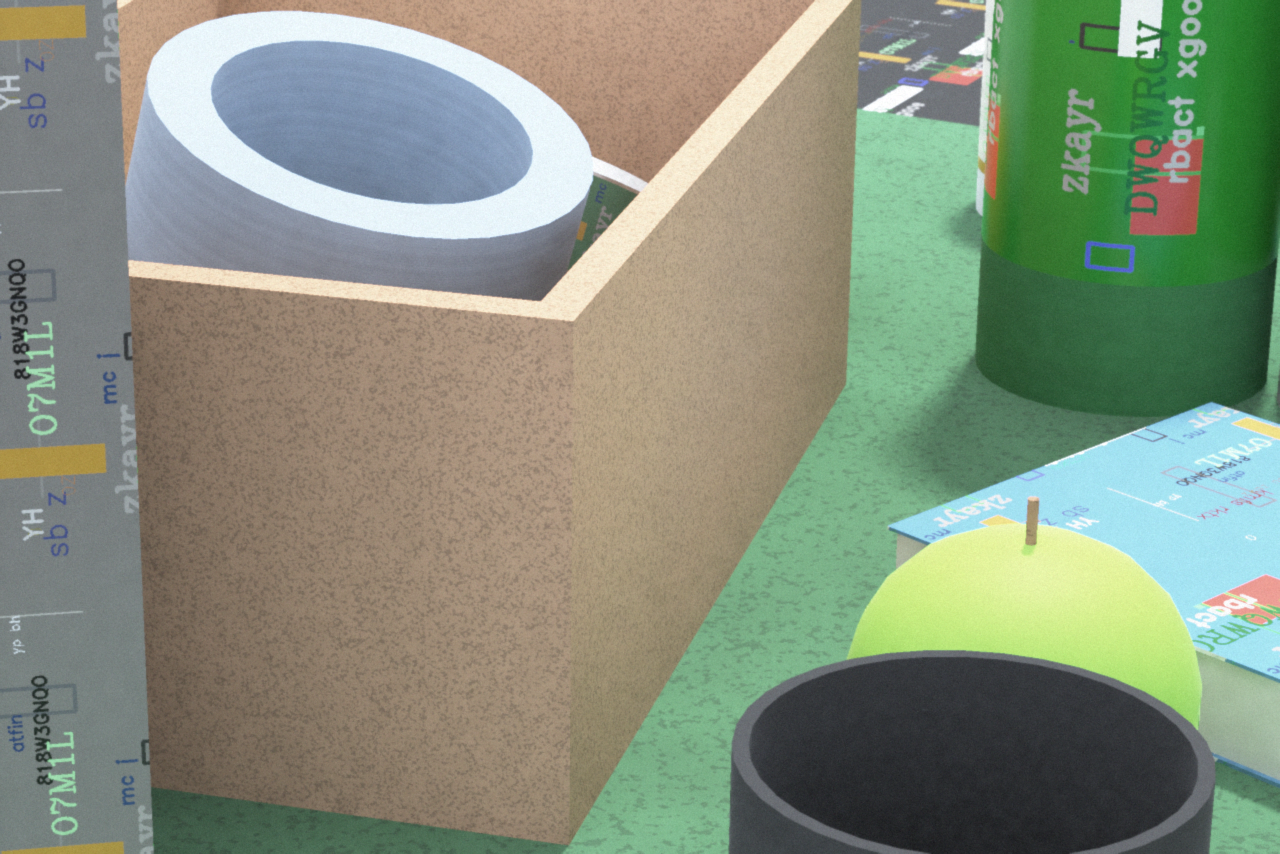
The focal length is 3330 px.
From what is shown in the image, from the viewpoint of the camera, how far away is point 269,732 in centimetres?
73.0

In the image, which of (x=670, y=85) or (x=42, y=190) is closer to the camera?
(x=42, y=190)

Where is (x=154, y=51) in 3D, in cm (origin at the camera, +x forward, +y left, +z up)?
(94.2, 13.7, 10.6)

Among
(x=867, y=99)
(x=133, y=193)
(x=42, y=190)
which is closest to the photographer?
(x=42, y=190)

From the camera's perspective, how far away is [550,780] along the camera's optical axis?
2.348ft

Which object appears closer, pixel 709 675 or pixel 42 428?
pixel 42 428

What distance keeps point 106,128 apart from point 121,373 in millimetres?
48

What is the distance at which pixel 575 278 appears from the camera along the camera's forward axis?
702mm

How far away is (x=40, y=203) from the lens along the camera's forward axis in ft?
2.017

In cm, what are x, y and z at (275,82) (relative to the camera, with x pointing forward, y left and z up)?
(79.8, 8.7, 8.2)

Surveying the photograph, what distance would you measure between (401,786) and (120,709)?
0.090 metres

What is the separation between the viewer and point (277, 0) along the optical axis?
98.5 cm

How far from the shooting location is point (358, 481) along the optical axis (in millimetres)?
703

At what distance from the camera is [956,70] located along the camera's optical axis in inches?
146.79

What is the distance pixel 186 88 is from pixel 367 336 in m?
0.102

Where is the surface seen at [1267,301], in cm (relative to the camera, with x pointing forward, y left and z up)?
(98.1, -18.5, 3.7)

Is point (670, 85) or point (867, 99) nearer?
point (670, 85)

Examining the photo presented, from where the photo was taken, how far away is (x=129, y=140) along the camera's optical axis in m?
0.931

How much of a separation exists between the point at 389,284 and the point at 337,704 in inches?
3.66

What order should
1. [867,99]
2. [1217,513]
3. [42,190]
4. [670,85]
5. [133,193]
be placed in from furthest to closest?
[867,99] > [670,85] > [1217,513] > [133,193] > [42,190]

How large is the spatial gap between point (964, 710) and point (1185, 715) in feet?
0.266

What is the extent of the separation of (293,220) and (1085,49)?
0.296 meters

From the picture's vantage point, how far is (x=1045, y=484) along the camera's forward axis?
0.849 metres
